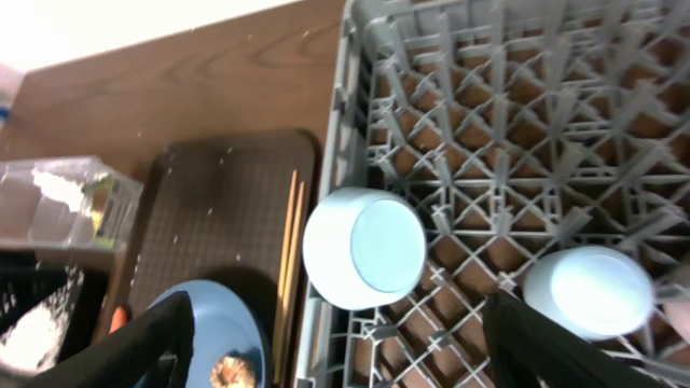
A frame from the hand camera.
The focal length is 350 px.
Suppose a toy car drives from the blue plate seen at (229, 334) straight to the photo's left side. Does it have to cross the middle of the photo?
(A) yes
(B) no
B
If this photo were mirrored left to right, would the part of the grey rack seen at (480, 134) end up on the right half?
(A) no
(B) yes
A
Which half of the photo could be discarded by mistake without losing the part of the grey rack seen at (480, 134), left or right?
(A) left
(B) right
A
Suppose a toy car drives from the blue plate seen at (229, 334) straight to the photo's left side. Does it have to cross the middle of the photo?
(A) no
(B) yes
A
